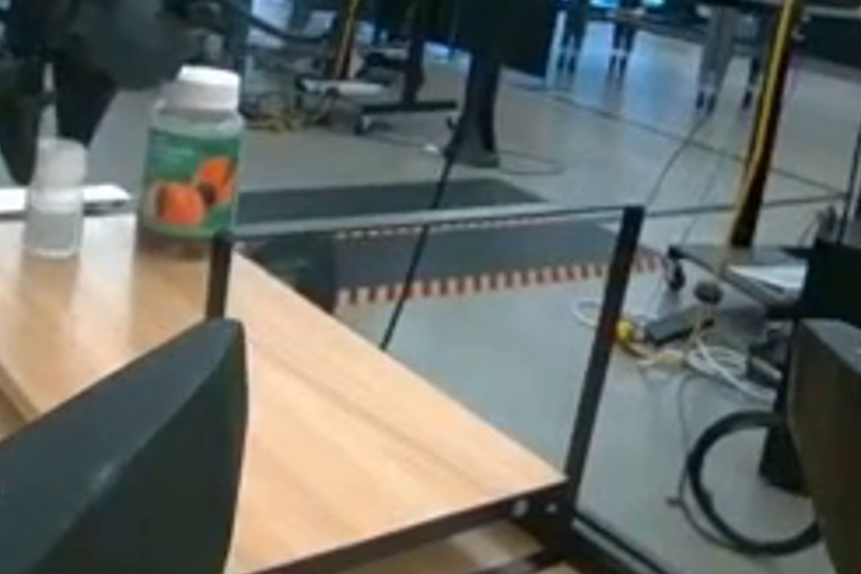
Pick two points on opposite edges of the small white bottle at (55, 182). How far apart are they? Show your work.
Actual span ~ 7.4 cm
Opposite edges: (52, 257), (58, 139)
Apparent span = sqrt((58 - 52)**2 + (257 - 139)**2) = 118 px
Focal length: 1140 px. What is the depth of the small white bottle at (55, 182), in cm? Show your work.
Distance from the camera = focal length * actual span / apparent span = 1140 * 7.4 / 118 = 71.5 cm
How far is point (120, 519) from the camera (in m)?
0.073
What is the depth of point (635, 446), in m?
2.419
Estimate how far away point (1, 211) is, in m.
0.874
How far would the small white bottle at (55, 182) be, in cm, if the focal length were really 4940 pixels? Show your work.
Distance from the camera = focal length * actual span / apparent span = 4940 * 7.4 / 118 = 309.8 cm
